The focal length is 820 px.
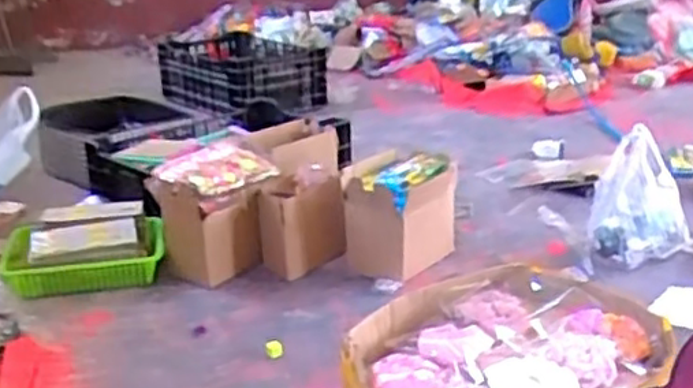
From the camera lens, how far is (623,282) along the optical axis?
1.799 m

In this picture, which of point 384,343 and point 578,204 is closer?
point 384,343

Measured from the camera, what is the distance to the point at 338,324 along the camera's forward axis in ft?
5.396

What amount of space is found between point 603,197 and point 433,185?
1.417 ft

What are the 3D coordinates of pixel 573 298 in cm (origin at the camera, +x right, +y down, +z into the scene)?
(30.6, 14.1, 110.2)

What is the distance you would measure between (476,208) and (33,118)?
1.210m

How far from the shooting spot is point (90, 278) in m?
1.775

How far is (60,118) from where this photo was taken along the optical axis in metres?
2.690

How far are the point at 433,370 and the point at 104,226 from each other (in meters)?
1.110

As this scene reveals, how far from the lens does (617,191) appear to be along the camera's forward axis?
1.879 meters

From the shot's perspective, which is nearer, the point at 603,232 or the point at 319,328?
the point at 319,328

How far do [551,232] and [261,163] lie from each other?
0.773 m

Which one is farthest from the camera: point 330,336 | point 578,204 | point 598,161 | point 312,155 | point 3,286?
point 598,161

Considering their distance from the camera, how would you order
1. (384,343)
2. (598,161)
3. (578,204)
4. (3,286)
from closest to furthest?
(384,343), (3,286), (578,204), (598,161)

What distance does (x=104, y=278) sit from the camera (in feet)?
5.836

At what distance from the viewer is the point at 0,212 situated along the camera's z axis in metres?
2.251

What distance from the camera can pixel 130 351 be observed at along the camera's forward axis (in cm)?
155.0

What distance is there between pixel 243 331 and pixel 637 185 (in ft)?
3.142

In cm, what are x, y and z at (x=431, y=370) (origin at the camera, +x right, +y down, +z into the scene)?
(10.1, 21.1, 97.8)

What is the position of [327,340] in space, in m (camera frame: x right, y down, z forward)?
(-0.037, 0.281, 1.569)

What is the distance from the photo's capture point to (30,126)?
2.189 m

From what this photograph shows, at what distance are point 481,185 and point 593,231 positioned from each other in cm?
48.1

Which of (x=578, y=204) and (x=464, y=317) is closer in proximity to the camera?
(x=464, y=317)
